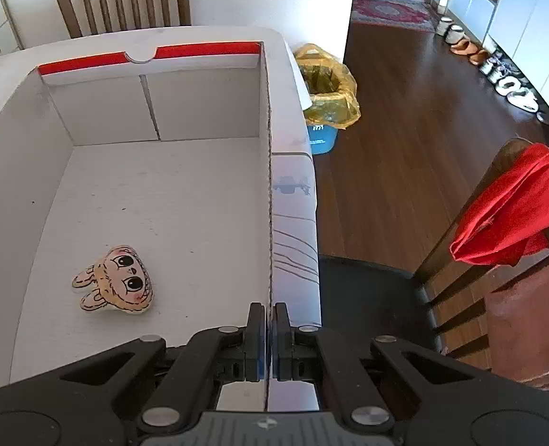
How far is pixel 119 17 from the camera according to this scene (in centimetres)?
95.5

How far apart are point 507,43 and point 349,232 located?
169.8 centimetres

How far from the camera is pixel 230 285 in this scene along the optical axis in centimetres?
25.3

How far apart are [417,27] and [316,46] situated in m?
1.368

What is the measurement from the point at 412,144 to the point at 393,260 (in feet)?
1.879

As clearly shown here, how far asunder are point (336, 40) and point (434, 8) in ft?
5.942

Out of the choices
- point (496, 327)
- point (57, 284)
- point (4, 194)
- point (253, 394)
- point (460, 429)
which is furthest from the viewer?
point (496, 327)

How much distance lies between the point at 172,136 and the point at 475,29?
2.514 metres

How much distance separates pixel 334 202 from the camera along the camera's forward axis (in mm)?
1207

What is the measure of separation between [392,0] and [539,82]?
137.8 cm

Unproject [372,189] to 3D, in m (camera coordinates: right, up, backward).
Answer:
(0.353, 0.119, -1.243)

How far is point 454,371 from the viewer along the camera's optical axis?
6.8 cm

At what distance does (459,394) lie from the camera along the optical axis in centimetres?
5.8

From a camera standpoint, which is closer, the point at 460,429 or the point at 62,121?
the point at 460,429

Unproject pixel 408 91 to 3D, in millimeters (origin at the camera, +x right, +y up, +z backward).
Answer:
(673, 657, -1605)

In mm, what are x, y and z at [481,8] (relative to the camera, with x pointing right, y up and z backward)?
(1404, 1450, -1777)

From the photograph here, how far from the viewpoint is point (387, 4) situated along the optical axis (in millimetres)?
2213

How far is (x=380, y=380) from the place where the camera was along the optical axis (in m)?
0.079

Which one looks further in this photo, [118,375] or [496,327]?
[496,327]

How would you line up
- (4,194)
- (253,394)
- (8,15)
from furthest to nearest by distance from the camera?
(8,15) → (4,194) → (253,394)

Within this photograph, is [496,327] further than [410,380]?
Yes

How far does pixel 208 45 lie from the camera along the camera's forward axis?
248 millimetres

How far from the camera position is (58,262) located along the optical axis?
25.5cm
